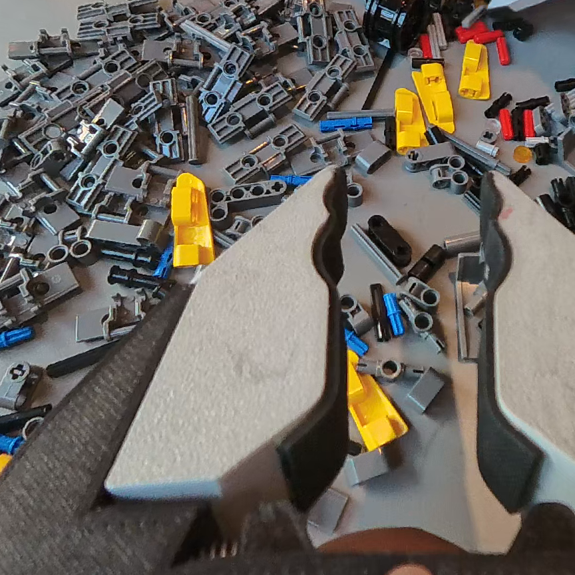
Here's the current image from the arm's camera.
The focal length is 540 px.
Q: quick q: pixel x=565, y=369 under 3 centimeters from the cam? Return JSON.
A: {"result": false}
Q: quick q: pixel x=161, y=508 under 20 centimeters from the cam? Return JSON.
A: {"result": true}
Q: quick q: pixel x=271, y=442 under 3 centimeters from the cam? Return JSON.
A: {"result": false}
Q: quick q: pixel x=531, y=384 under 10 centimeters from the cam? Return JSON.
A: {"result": true}
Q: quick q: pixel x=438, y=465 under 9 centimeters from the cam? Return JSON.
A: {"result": false}
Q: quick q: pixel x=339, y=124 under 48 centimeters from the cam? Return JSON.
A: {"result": true}
